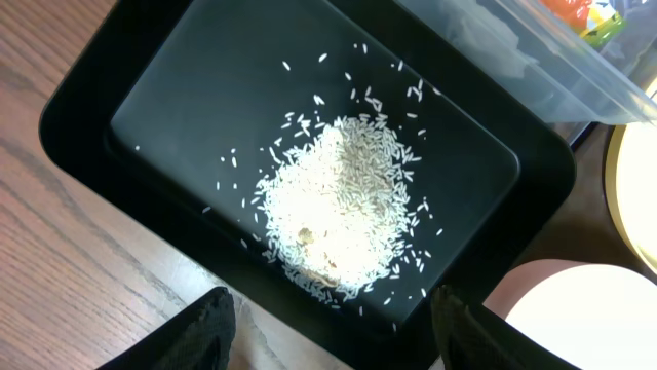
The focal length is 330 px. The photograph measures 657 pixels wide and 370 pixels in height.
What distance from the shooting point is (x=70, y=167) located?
0.186 m

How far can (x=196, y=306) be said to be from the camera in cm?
7.8

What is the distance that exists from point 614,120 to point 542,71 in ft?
0.139

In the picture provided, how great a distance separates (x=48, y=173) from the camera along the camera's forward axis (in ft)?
0.738

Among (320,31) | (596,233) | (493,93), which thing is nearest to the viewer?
(493,93)

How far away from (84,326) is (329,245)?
0.186 m

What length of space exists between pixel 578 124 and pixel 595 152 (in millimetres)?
27

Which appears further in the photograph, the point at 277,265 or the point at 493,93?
the point at 277,265

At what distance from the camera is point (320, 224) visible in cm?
22.8

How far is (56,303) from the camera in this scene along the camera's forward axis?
0.235 metres

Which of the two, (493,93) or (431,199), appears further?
(431,199)

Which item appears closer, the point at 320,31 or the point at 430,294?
the point at 320,31

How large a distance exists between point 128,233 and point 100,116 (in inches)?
3.17

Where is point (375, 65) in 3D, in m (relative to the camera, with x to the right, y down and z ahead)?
(0.029, -0.080, 0.223)

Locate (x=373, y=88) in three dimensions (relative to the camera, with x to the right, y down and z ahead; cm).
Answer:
(2.8, -6.5, 22.4)

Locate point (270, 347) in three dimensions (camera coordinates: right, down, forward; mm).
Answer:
(-45, 119, 244)

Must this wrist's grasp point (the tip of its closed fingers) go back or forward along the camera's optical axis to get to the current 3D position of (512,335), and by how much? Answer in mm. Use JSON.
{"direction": "back", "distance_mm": 31}

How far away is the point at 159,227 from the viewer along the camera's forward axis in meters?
0.193

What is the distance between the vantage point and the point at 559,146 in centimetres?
19.7

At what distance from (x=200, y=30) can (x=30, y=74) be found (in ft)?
0.382

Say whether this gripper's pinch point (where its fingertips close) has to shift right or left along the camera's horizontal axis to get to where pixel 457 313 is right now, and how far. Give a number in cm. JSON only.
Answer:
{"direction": "right", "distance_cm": 3.1}

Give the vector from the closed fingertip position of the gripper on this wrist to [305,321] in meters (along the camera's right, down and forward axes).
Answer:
(-0.016, 0.053, 0.118)

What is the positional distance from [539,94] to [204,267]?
0.213 m

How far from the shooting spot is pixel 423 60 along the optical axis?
0.212 metres

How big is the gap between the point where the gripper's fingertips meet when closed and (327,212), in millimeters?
133

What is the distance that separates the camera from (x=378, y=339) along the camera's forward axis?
9.56 inches

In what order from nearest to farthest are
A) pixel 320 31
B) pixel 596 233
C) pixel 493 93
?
pixel 493 93
pixel 320 31
pixel 596 233
